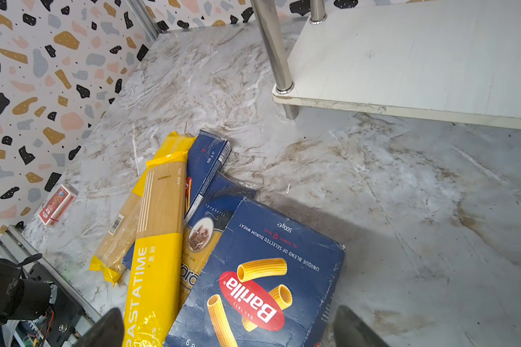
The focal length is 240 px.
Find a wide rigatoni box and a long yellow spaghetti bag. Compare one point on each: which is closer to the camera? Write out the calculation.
Wide rigatoni box: pixel (245, 335), depth ≈ 26.2 cm
Long yellow spaghetti bag: pixel (156, 263), depth ≈ 36.4 cm
Comparison: 26.2 < 36.4
Closer: wide rigatoni box
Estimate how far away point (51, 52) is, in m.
0.655
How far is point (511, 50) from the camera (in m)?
0.285
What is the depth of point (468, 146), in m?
0.317
